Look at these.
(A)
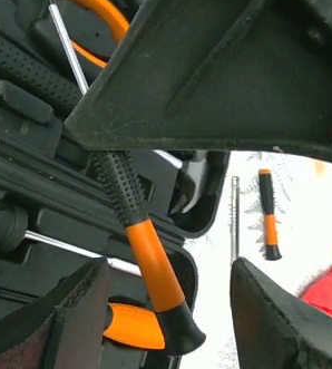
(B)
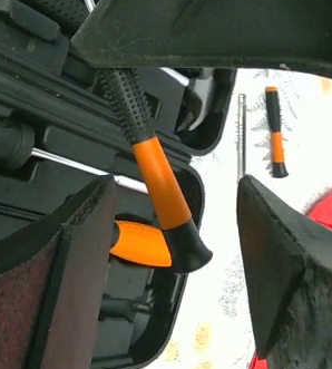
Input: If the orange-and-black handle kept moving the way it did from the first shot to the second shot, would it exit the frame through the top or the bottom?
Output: the top
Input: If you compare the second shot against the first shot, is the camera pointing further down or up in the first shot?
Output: up
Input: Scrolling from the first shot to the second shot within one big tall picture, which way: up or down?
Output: down
